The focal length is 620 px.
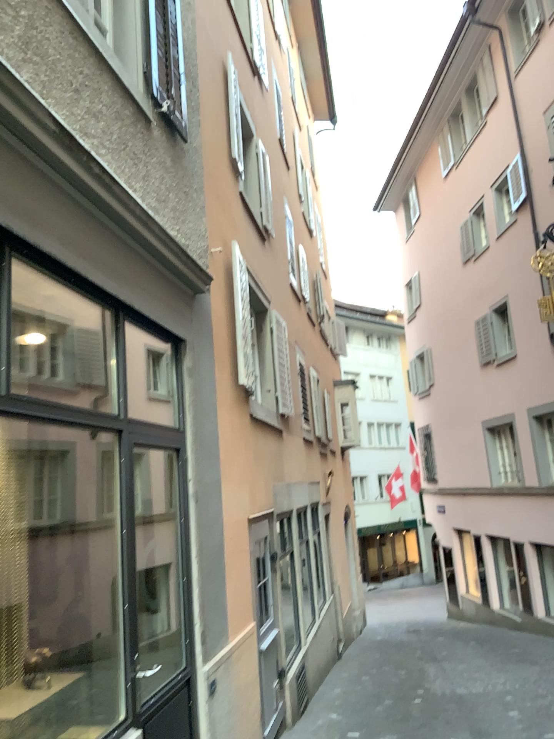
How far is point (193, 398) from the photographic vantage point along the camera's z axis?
15.5 ft

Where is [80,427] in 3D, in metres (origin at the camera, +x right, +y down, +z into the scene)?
(-0.95, 0.29, 2.98)

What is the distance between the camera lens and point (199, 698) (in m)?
4.05

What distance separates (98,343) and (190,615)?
209 centimetres

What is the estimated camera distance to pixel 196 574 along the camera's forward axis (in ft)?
14.2

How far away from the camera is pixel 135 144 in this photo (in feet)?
12.9

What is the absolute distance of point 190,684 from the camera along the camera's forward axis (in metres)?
4.07

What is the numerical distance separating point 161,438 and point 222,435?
95cm

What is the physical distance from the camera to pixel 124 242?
3.62 meters

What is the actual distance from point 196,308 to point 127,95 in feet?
5.08

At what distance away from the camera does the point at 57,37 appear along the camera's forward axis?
9.84 feet

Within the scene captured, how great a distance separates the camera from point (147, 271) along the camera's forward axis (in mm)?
3947

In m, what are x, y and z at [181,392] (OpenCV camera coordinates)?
(-0.72, 0.19, 4.61)

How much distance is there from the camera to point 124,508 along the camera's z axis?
10.8 ft

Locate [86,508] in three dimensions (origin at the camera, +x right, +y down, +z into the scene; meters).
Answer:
(-1.48, 1.09, 4.78)

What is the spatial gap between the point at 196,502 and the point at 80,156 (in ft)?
8.47
